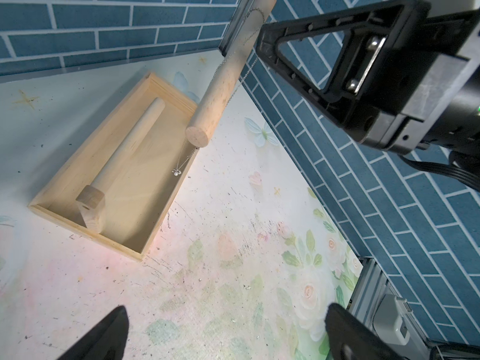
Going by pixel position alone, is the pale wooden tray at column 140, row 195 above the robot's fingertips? yes
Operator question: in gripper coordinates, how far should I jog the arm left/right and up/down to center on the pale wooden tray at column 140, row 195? left by 14.6 centimetres and down by 7.1 centimetres
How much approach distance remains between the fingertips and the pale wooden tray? 24.1 centimetres
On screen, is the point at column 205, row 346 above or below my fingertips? below
